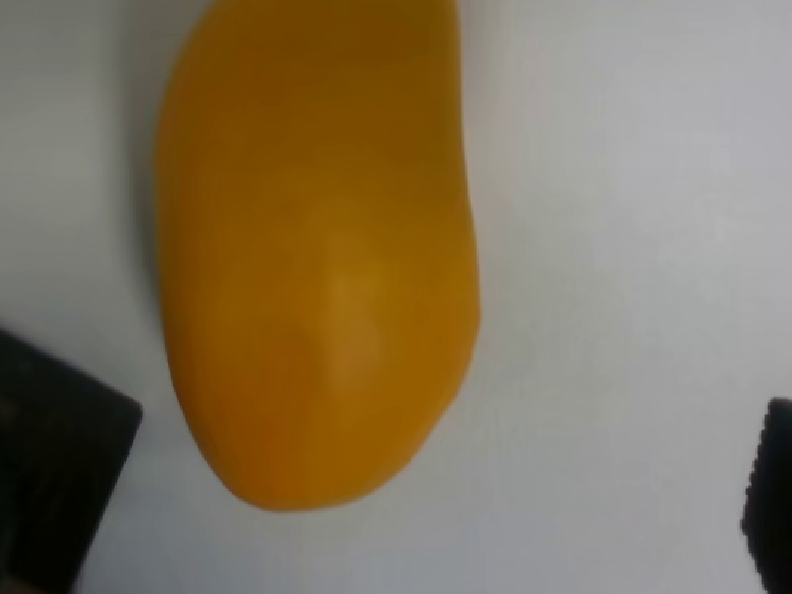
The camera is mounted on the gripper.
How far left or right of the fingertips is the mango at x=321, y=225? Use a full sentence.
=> Compared with the fingertips, the mango at x=321, y=225 sits off to the side by 1.1 centimeters left.
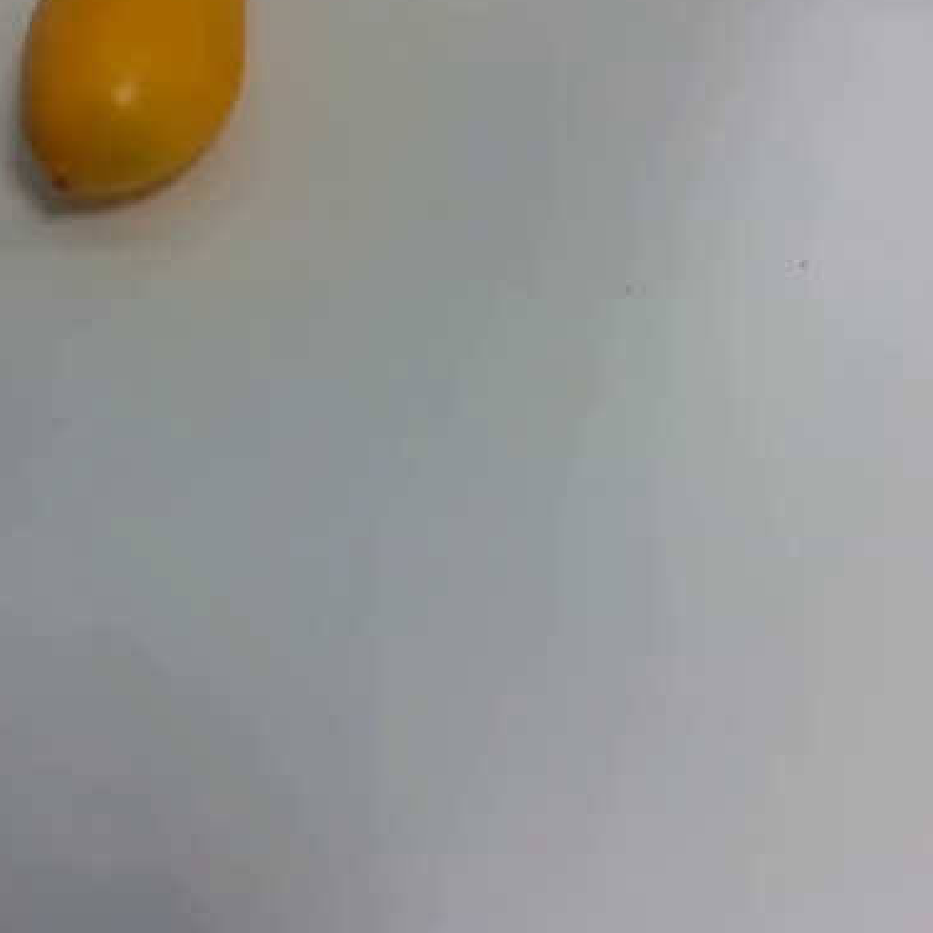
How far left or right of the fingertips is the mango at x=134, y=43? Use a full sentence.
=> Compared with the fingertips, the mango at x=134, y=43 sits off to the side by 8.8 centimeters left.
